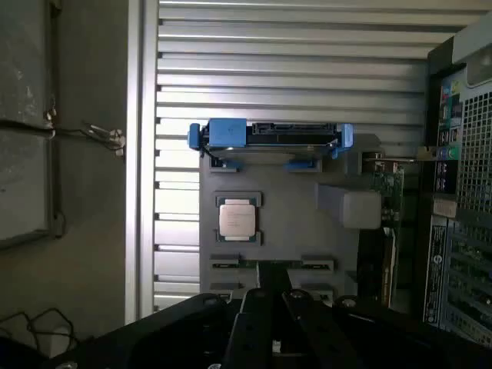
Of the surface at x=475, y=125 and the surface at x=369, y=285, the surface at x=369, y=285 is lower.
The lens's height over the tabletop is 374 millimetres.
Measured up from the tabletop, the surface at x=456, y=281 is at 34 millimetres.
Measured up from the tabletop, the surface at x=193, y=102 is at 0 millimetres.
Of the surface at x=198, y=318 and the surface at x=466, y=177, the surface at x=198, y=318 is higher.
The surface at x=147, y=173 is 0 millimetres above the tabletop.
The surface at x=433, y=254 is 15 millimetres above the tabletop.
